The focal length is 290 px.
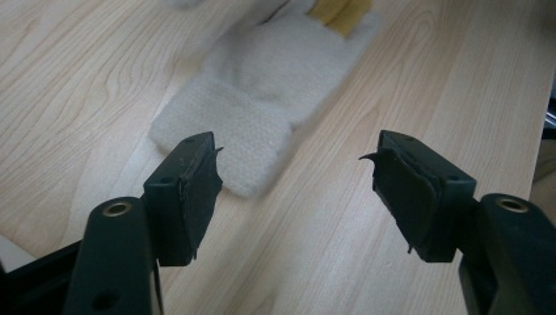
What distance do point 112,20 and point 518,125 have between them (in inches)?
12.41

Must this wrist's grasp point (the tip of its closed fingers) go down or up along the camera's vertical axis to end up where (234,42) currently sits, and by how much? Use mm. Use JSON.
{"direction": "up", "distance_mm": 74}

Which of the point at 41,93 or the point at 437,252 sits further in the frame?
the point at 41,93

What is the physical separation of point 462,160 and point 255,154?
14.8 centimetres

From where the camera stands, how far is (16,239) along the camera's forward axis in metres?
0.147

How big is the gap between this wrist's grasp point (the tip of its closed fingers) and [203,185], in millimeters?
36

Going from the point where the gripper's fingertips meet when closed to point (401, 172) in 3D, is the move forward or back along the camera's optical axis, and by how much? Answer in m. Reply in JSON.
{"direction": "back", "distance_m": 0.018}

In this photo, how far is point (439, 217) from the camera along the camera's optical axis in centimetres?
7.4

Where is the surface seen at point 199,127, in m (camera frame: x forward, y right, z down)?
(0.165, -0.045, -0.017)

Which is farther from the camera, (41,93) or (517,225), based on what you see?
(41,93)

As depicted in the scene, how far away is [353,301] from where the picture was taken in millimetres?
158

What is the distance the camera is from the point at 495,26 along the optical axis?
256mm

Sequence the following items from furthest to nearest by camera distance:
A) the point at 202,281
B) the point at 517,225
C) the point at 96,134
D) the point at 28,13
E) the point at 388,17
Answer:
the point at 388,17 → the point at 28,13 → the point at 96,134 → the point at 202,281 → the point at 517,225

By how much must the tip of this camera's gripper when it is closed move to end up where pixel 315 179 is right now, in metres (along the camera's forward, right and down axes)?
(0.073, 0.019, 0.018)

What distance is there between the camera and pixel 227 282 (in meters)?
0.153

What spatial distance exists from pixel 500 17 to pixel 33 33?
14.97 inches

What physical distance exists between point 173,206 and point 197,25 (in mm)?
182

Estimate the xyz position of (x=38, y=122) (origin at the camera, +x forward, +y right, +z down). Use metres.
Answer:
(0.170, -0.144, -0.021)

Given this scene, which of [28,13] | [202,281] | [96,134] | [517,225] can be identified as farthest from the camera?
[28,13]

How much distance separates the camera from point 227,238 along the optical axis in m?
0.161

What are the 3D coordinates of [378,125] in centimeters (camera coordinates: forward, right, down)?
(20.1, 7.1, -2.3)

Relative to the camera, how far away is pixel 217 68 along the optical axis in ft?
0.599

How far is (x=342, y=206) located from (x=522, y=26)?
0.253 metres

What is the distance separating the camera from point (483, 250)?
0.067 metres

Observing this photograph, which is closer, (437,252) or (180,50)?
(437,252)

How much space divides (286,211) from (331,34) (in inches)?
5.17

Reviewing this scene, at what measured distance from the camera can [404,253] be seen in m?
0.171
